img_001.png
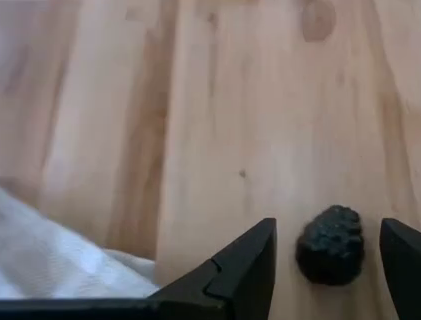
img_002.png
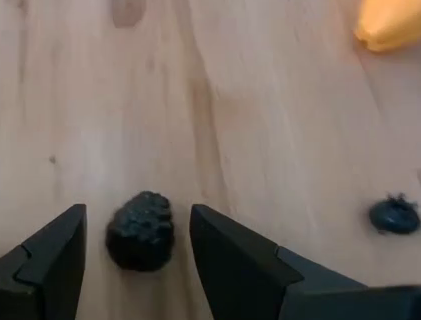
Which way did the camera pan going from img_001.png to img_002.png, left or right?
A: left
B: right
B: right
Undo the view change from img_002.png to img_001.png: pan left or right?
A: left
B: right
B: right
